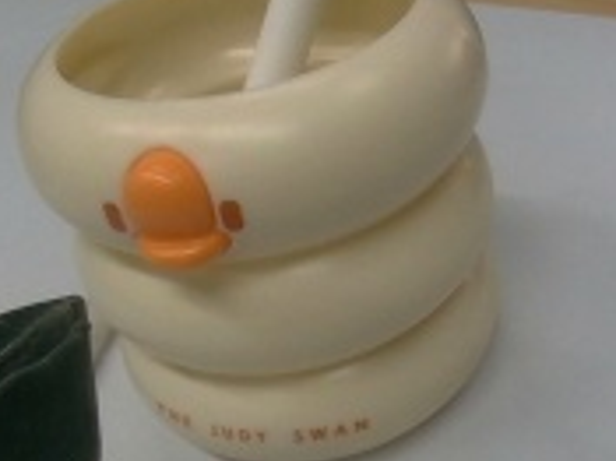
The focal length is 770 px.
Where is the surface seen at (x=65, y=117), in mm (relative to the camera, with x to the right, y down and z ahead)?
(-44, -20, 148)

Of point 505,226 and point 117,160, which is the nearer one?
point 117,160

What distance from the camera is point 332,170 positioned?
13.7 centimetres

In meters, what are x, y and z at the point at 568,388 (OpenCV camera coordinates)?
(0.069, 0.042, 0.193)

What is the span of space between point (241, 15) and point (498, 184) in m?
0.114

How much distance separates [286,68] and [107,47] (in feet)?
0.142

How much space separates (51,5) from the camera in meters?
0.523

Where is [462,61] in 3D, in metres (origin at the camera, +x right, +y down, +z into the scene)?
(0.031, -0.033, 0.152)

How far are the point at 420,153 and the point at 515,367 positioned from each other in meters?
0.085

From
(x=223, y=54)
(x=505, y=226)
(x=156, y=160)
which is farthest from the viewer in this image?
(x=505, y=226)

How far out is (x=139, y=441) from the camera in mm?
210

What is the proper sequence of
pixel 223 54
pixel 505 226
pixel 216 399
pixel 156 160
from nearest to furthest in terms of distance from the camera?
pixel 156 160 < pixel 216 399 < pixel 223 54 < pixel 505 226

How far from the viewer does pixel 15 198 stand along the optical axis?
0.327m

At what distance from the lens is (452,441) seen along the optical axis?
0.188 metres

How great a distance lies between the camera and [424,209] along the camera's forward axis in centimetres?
15.8

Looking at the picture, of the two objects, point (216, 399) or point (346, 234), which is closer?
point (346, 234)

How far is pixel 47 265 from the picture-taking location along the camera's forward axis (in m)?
0.285

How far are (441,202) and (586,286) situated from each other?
84mm

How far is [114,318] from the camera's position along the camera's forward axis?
0.173 m

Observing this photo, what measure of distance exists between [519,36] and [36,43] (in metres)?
0.279

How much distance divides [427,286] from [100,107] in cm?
7.4

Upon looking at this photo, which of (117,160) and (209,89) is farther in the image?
(209,89)

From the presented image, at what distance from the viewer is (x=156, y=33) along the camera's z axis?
20.3 centimetres
